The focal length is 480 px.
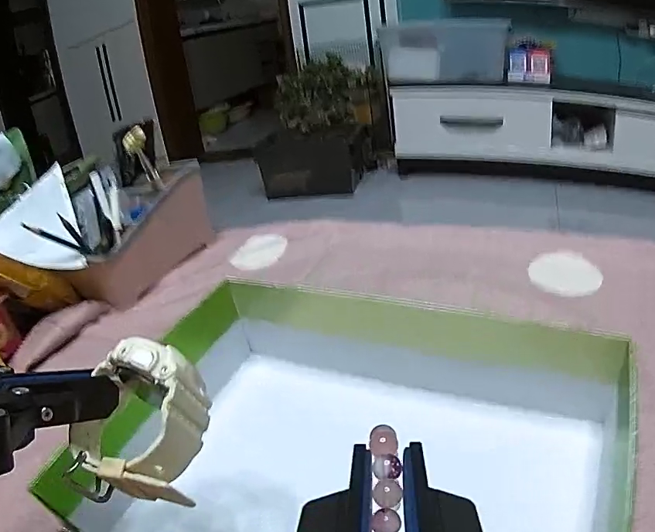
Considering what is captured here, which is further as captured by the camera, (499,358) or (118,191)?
(118,191)

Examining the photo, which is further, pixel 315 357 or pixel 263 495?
pixel 315 357

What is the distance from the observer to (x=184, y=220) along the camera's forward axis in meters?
0.54

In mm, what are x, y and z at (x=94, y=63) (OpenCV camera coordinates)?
(-1436, -1271, 2474)

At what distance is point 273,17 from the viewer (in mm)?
3608

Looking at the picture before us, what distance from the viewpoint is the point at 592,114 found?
1534 millimetres

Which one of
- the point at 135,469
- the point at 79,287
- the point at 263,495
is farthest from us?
the point at 79,287

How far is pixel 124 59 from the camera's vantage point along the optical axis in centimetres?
240.2

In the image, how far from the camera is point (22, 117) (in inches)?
127.70

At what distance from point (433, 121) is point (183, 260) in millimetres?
1386

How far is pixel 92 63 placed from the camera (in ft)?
8.13

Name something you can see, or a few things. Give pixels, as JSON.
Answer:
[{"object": "pink bead bracelet", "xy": [386, 508]}]

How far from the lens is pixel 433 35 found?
1.56 metres

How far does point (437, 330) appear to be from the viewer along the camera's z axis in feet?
0.91

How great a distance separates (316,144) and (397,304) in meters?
1.55

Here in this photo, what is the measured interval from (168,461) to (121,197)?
422mm

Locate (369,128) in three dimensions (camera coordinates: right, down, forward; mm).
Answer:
(160, -571, 1916)

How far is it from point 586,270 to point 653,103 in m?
1.41
